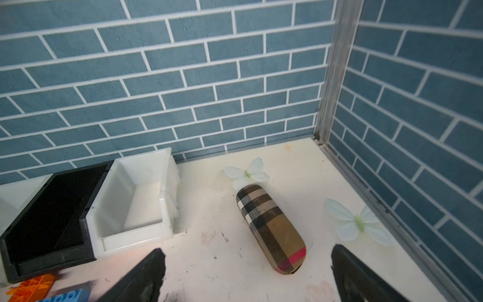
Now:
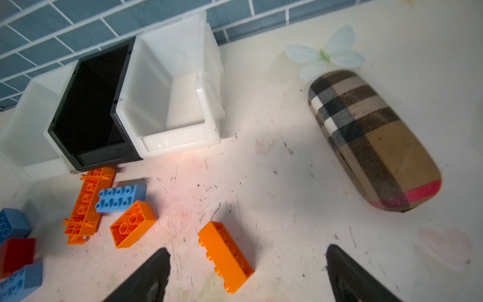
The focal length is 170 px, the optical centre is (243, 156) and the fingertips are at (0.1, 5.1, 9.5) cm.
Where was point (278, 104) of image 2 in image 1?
[218, 205]
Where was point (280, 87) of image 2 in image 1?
[220, 193]
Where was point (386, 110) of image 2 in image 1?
[275, 208]
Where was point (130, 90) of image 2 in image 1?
[102, 199]
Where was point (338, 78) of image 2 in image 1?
[251, 189]
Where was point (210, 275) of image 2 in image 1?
out of view
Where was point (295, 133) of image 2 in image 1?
[229, 225]
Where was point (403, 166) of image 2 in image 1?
[286, 241]
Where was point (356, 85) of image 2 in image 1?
[260, 194]
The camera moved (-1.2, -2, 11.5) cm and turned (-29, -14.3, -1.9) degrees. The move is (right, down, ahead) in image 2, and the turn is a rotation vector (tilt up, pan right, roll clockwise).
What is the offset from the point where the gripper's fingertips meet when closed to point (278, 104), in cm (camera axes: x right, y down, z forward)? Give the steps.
Match in image 1: (218, 205)
Lens distortion: small
Corrected for the turn = (218, 205) rotated by (29, 14.3, 1.9) degrees = (262, 116)
Disparity in x = 262 - 278 = -16 px
Pixels from centre = 262 - 243 = 19 px
Depth = (focal length * move right - pixels from centre * move ahead) / disparity = (170 * (-1.2) - 19 * 11.5) / (-16) = (-204 - 218.5) / (-16) = -422.5 / (-16) = 26.4 cm
Right of the camera ~ 5.4 cm
Down from the camera ~ -7.6 cm
From the fingertips = (right, down, depth) - fingertips = (5.4, -7.6, 26.4) - (0.1, 5.1, 9.5) = (5.3, -12.7, 16.9) cm
Between the fingers? no
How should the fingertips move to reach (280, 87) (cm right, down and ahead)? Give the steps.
Match in image 1: (220, 193)
Lens distortion: small, but non-square pixels can throw off triangulation
Estimated depth ~ 26.6 cm
Right of the camera ~ 5.8 cm
Down from the camera ~ -10.1 cm
From the fingertips = (right, down, depth) - fingertips = (5.8, -10.1, 26.6) - (0.1, 5.1, 9.5) = (5.7, -15.2, 17.1) cm
Between the fingers? no
